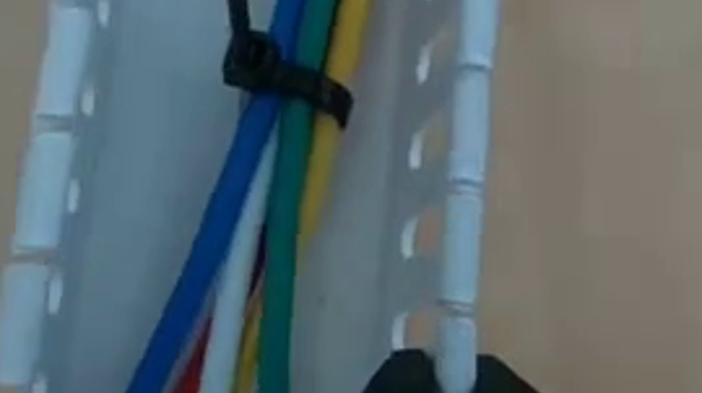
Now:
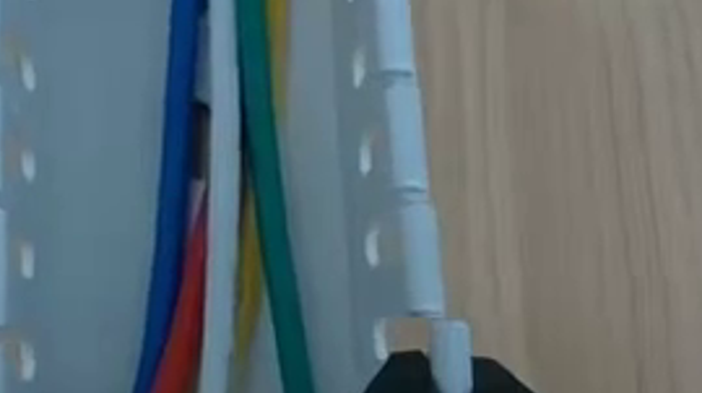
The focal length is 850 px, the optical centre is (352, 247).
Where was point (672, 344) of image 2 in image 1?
[685, 364]
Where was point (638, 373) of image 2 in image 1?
out of view
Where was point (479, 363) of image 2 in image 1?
on the gripper
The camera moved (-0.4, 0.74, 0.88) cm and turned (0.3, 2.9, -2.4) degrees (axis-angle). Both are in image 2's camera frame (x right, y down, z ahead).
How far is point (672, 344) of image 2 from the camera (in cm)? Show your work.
Same point in image 1: (685, 364)
Lens distortion: small
Without the rotation = (685, 364) rotated by (-0.3, -2.9, 2.4) degrees = (631, 379)
Disparity in x = 631 - 672 = -41 px
Pixels from centre = 631 - 352 = 279 px
Depth = (focal length * move right - pixels from centre * move ahead) / disparity = (850 * (-0.4) - 279 * 0.88) / (-41) = (-340 - 245.52) / (-41) = -585.52 / (-41) = 14.3 cm
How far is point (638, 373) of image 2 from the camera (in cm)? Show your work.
Same point in image 1: out of view, so can't triangulate
Depth ~ 14.4 cm
